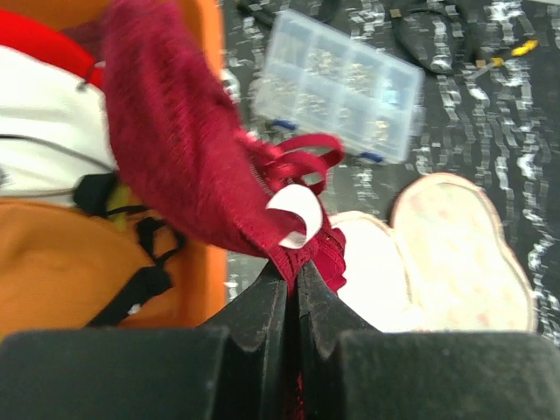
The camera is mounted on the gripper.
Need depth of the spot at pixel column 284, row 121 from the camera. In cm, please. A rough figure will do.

~44 centimeters

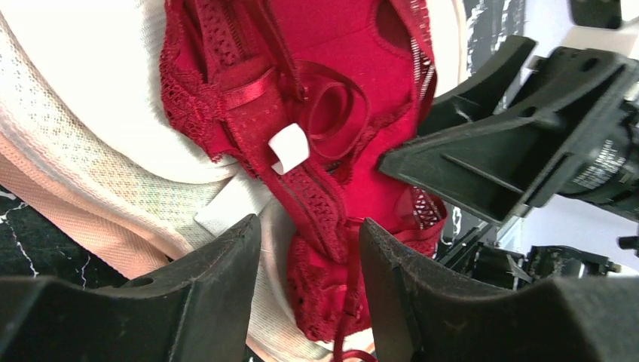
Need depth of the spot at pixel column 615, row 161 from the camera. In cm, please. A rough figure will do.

~19 centimeters

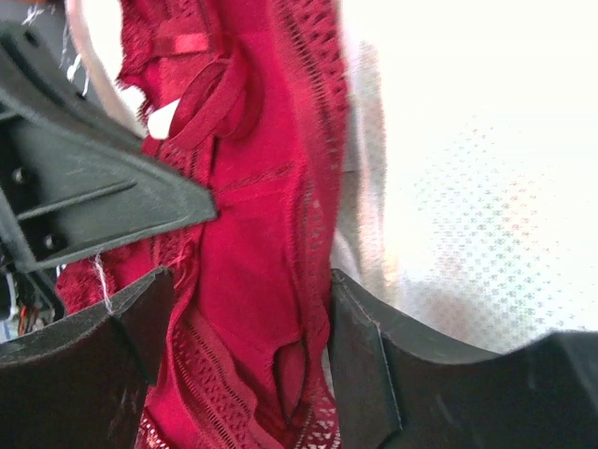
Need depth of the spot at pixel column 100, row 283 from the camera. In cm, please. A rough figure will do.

~19 centimeters

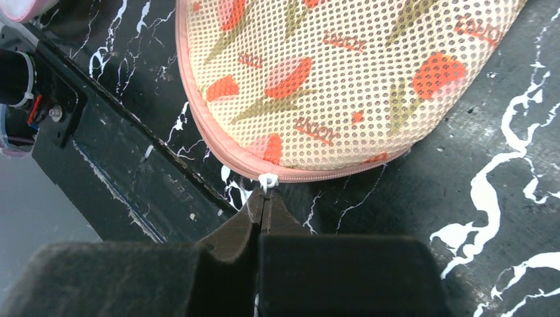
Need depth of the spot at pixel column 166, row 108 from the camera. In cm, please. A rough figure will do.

~25 centimeters

